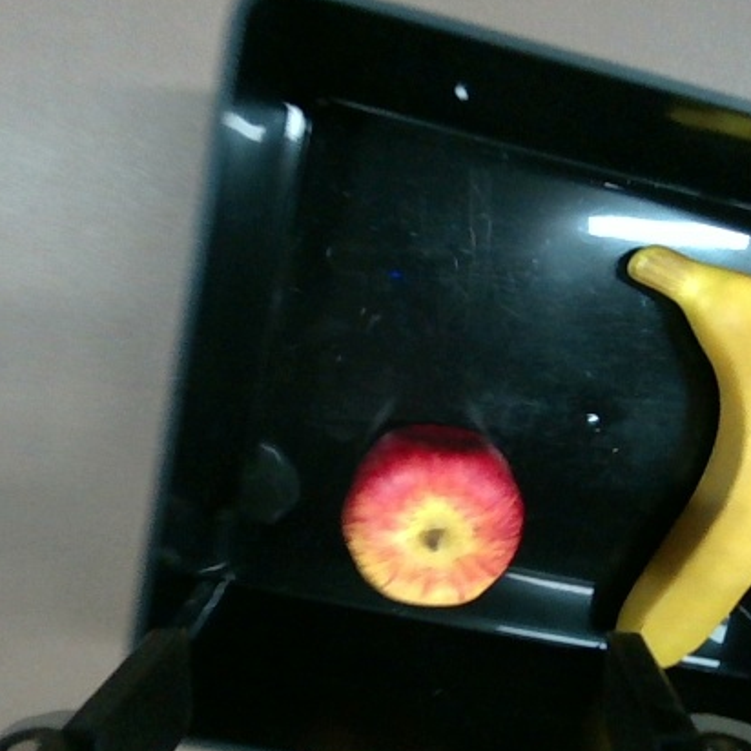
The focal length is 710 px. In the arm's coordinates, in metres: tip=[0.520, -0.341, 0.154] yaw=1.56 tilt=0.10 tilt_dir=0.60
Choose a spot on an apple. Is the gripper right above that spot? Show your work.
Apple: pixel (432, 509)
Where the gripper would land: (397, 525)
Error right in the picture ≈ 0.013 m
Error up in the picture ≈ 0.006 m
Picture right, in the arm's axes = (cos(yaw), sin(yaw)) = (cos(1.56), sin(1.56)) = (0.011, 1.000)
Picture up, in the arm's axes = (-sin(yaw), cos(yaw)) = (-1.000, 0.011)
Move = error right × picture right + error up × picture up = 0.013 × (0.011, 1.000) + 0.006 × (-1.000, 0.011) = (-0.006, 0.013) m
Target = tip + move = (0.520, -0.341) + (-0.006, 0.013) = (0.514, -0.328) m
Distance to move = √((-0.006)² + 0.013²) = 0.014 m
Lined up (within 0.02 m)? 0.014 < 0.02, so yes
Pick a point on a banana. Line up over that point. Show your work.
Banana: pixel (730, 531)
Where the gripper would land: (397, 525)
Error right in the picture ≈ 0.137 m
Error up in the picture ≈ -0.017 m
Picture right, in the arm's axes = (cos(yaw), sin(yaw)) = (cos(1.56), sin(1.56)) = (0.011, 1.000)
Picture up, in the arm's axes = (-sin(yaw), cos(yaw)) = (-1.000, 0.011)
Move = error right × picture right + error up × picture up = 0.137 × (0.011, 1.000) + (-0.017) × (-1.000, 0.011) = (0.019, 0.137) m
Target = tip + move = (0.520, -0.341) + (0.019, 0.137) = (0.539, -0.204) m
Distance to move = √(0.019² + 0.137²) = 0.138 m
Already lined up (within 0.02 m)? 0.138 ≥ 0.02, so no
